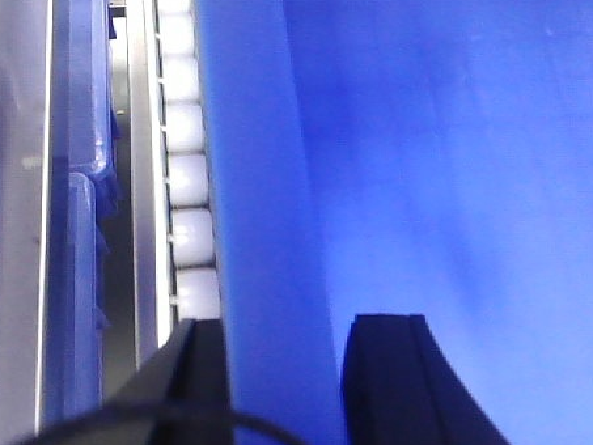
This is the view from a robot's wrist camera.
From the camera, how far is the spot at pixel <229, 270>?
0.094 m
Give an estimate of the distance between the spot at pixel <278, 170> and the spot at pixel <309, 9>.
0.222 m
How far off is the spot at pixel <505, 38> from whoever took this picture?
0.303 m
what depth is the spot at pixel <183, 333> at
0.108 m
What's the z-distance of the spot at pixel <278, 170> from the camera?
0.102 m
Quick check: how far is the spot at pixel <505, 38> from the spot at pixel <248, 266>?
0.252 m
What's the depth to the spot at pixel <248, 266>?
0.095 m
